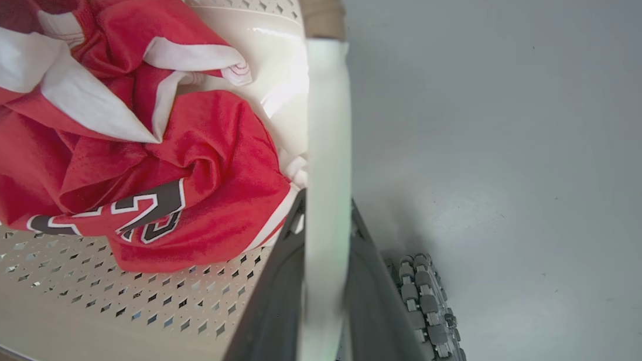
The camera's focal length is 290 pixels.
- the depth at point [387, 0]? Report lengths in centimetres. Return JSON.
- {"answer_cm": 38.3}
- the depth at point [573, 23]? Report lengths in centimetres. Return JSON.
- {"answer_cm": 34.6}
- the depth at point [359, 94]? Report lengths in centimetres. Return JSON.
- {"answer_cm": 42.5}
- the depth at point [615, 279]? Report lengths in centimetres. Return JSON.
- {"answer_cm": 42.9}
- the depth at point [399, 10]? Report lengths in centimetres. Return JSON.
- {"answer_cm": 38.4}
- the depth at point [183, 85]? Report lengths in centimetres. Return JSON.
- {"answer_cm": 23.0}
